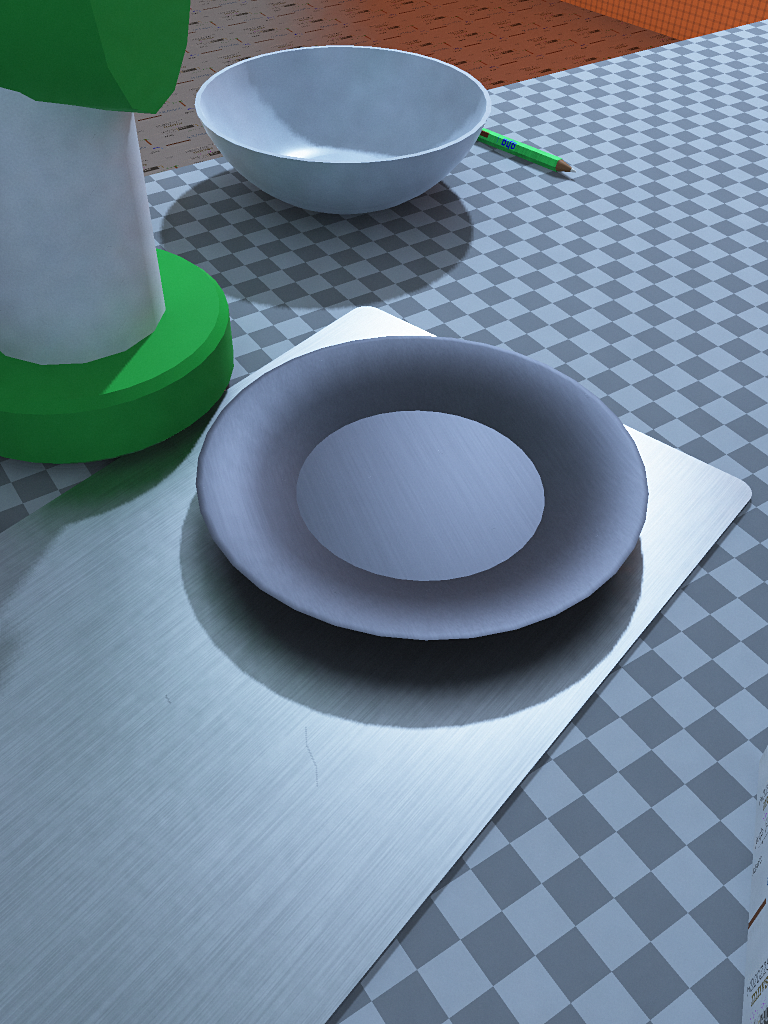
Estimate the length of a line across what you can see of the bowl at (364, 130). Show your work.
Physical span ≈ 15.9 cm
Endpoints: (205, 130), (481, 130)
Span in the image = 481 − 205 = 276 px
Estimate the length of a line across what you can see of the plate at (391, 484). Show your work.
Physical span ≈ 18.3 cm
Endpoints: (197, 467), (646, 507)
Span in the image = √((646 − 197)² + (507 − 467)²) = 451 px
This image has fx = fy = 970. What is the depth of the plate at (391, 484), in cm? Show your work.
Depth = focal length × physical span / span in the image = 970 × 18.3 / 451 = 39.4 cm
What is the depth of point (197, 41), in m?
3.151
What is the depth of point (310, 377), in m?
0.450
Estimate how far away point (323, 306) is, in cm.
52.5
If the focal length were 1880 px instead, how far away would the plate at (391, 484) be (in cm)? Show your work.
Depth = focal length × physical span / span in the image = 1880 × 18.3 / 451 = 76.3 cm
